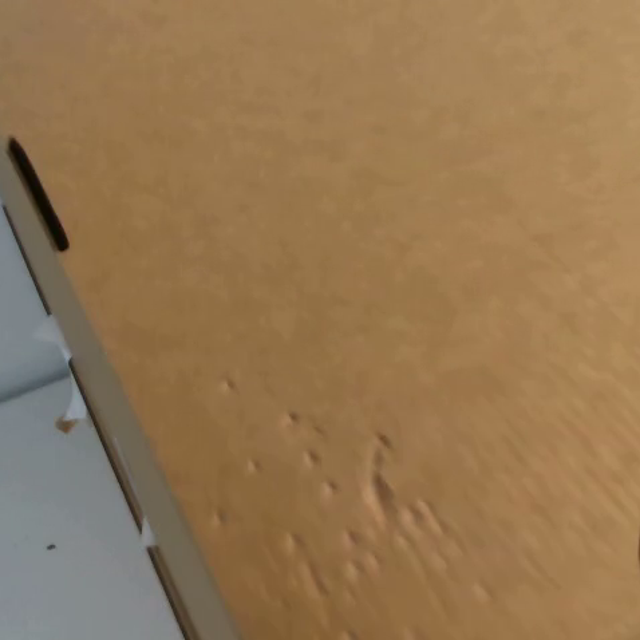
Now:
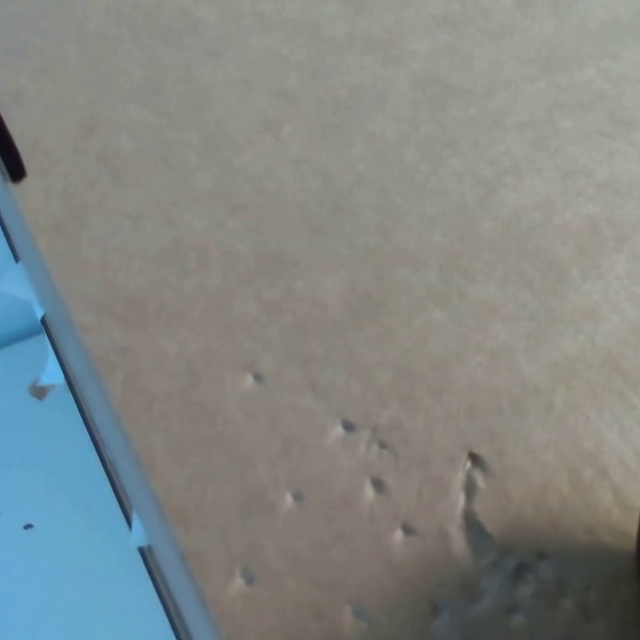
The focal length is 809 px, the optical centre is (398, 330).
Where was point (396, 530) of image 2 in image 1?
[325, 486]
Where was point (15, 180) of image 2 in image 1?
[61, 249]
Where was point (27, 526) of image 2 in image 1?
[50, 547]
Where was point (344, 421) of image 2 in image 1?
[291, 413]
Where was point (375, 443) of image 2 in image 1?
[313, 429]
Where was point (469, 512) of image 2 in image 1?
[377, 474]
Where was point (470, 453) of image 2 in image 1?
[380, 435]
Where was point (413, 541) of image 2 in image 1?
[334, 492]
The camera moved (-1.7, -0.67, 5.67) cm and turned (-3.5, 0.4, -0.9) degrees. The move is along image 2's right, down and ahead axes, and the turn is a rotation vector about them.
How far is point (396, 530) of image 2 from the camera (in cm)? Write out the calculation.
Same point in image 1: (325, 486)
Lens distortion: small
Without the rotation = (325, 486) rotated by (3.5, -0.4, 0.9) degrees = (318, 434)
Shift in y = 434 - 530 = -96 px
Pixels from centre = 434 - 330 = 104 px
Depth = (focal length × move down - pixels from centre × move ahead) / shift = (809 × (-0.67) - 104 × 5.67) / (-96) = (-542.03 - 589.68) / (-96) = -1131.71 / (-96) = 11.8 cm
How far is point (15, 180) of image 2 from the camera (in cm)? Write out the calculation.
Same point in image 1: (61, 249)
Lens distortion: small
Without the rotation = (61, 249) rotated by (3.5, -0.4, 0.9) degrees = (53, 193)
Shift in x = 53 - 15 = 38 px
Pixels from centre = 53 - 398 = -345 px
Depth = (focal length × move right - pixels from centre × move ahead) / shift = (809 × (-1.7) - (-345) × 5.67) / 38 = (-1375.3 - (-1956.15)) / 38 = 580.85 / 38 = 15.3 cm
